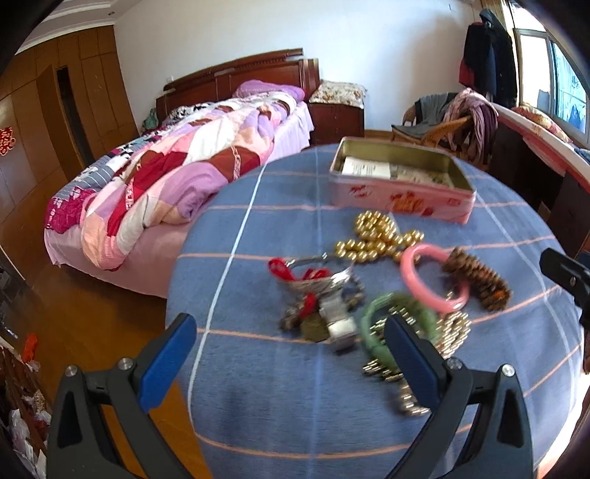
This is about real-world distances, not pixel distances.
> Calculate the distance from the spot at (458,343) to the spot at (162,385).
approx. 0.196 metres
> Compute the depth difference, the spot at (258,191) minus the spot at (458,343).
approx. 0.187 metres
> Which one's further back, the spot at (361,113) or the spot at (306,343)?
the spot at (361,113)
> When you look at this picture and think about how far things are from the camera, which would you say is nearer, the spot at (339,329) or the spot at (162,385)?
the spot at (162,385)
